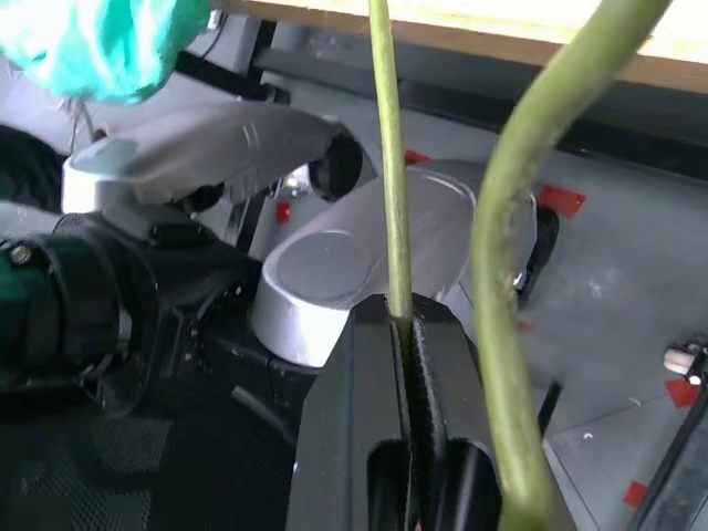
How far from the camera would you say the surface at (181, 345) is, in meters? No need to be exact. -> 0.24 meters.
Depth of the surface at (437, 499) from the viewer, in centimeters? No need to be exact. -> Its depth is about 6 centimeters.
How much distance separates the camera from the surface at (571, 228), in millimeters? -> It's 740 millimeters away.
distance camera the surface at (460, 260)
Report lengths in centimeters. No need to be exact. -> About 28 centimeters.
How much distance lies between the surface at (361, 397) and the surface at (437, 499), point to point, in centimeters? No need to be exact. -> I get 2 centimeters.
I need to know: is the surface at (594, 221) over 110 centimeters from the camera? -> nope
